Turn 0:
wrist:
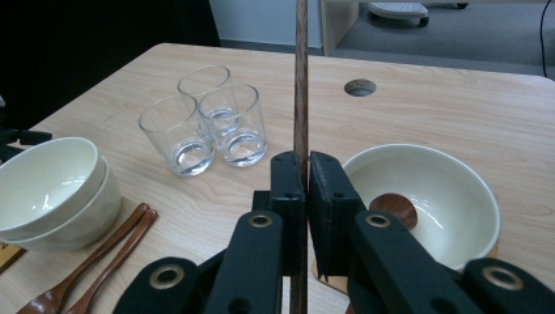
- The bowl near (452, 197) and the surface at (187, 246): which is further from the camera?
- the surface at (187, 246)
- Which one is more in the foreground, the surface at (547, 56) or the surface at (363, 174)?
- the surface at (363, 174)
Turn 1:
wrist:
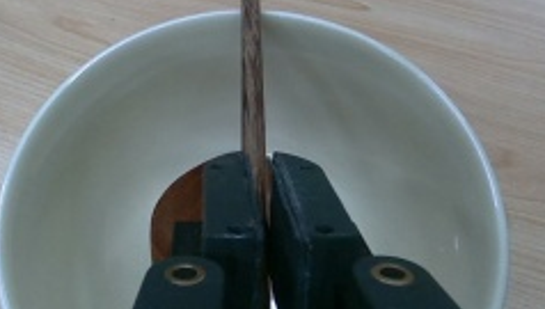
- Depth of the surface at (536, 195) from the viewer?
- about 200 mm
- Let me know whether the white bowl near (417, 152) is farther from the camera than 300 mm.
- nope
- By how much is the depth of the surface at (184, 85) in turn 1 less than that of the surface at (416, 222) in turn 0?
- 96 mm
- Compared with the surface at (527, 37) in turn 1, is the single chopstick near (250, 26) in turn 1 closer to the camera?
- yep
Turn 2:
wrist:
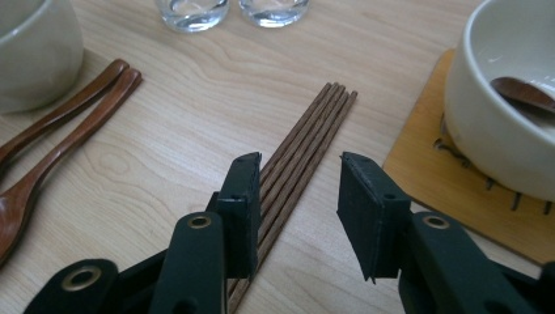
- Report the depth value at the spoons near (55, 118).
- about 203 mm
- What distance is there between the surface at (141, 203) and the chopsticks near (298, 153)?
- about 103 mm
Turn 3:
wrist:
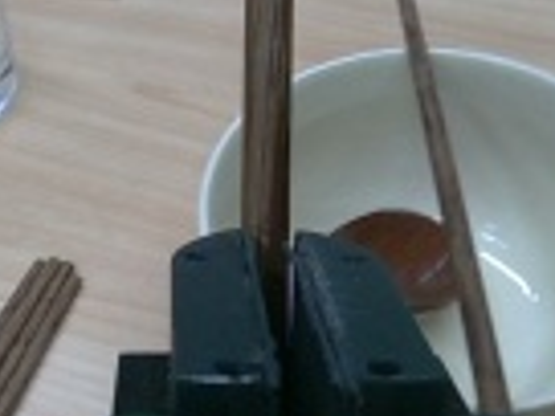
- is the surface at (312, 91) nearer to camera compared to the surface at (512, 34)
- yep
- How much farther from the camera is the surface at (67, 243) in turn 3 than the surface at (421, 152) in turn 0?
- 56 mm
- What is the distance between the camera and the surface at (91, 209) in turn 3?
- about 324 mm
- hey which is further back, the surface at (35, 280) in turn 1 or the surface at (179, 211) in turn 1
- the surface at (179, 211) in turn 1
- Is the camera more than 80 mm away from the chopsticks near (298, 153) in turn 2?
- yep
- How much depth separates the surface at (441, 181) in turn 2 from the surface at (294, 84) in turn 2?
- about 47 mm
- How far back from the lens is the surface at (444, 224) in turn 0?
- about 254 mm
